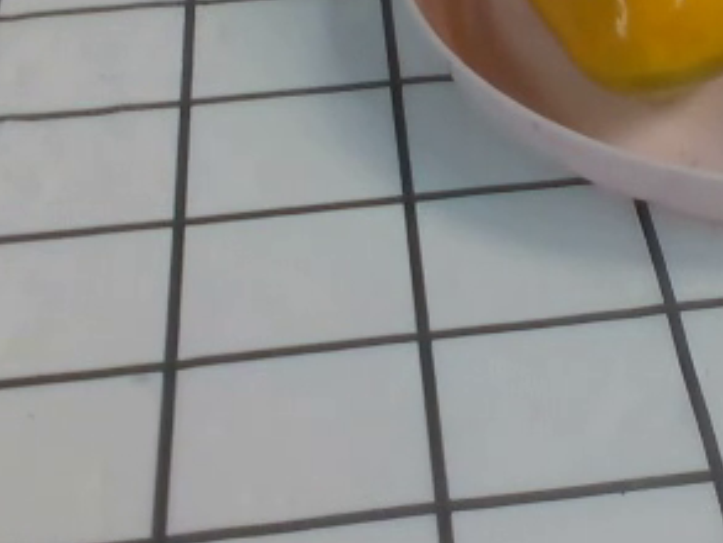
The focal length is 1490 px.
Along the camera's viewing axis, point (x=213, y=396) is 28.4 cm out.
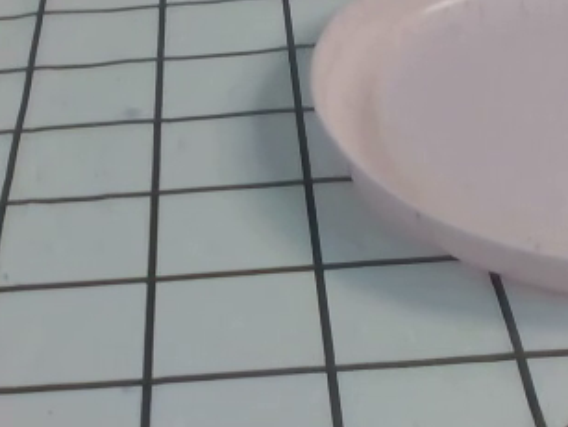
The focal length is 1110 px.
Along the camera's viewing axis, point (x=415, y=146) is 35.8 cm out.
